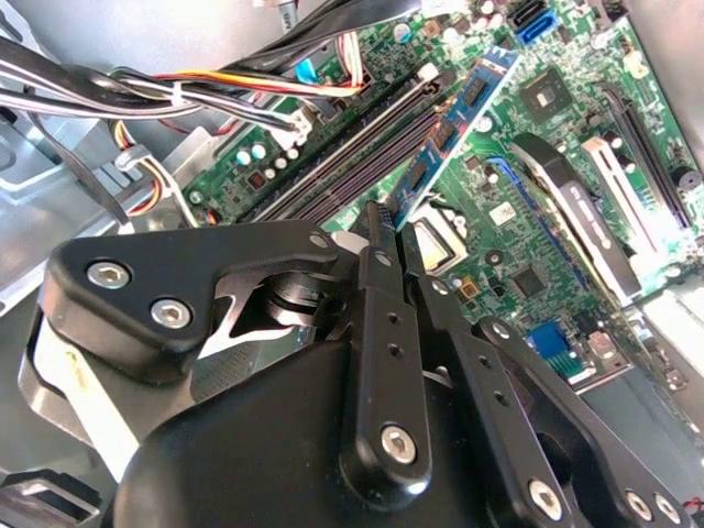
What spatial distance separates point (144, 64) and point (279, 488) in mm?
254

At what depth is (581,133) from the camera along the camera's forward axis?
0.781 feet

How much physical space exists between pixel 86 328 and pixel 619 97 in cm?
24.6

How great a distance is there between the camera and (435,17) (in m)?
0.21

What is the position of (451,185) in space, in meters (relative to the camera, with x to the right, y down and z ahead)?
(0.059, -0.044, 0.257)

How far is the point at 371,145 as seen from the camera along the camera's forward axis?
0.802 feet

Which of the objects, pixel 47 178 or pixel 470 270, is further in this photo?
pixel 470 270

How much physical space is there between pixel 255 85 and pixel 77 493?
192mm

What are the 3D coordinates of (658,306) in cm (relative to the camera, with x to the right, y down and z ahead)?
(20.0, 3.0, 28.1)

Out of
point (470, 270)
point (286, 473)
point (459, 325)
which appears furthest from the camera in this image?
point (470, 270)

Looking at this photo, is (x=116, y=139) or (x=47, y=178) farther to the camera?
(x=116, y=139)

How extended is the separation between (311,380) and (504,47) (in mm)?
208

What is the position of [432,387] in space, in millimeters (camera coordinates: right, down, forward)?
(17, 27, 91)

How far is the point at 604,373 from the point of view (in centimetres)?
27.4

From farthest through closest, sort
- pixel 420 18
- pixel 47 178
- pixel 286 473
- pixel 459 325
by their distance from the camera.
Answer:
1. pixel 420 18
2. pixel 47 178
3. pixel 459 325
4. pixel 286 473

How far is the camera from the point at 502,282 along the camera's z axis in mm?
287

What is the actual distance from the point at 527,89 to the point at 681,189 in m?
0.11

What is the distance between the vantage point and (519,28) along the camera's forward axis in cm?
21.0

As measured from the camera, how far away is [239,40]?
0.23 metres

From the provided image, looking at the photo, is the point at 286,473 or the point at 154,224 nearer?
the point at 286,473

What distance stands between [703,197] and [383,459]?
0.936 feet

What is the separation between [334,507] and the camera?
6.1cm

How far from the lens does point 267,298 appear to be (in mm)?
118
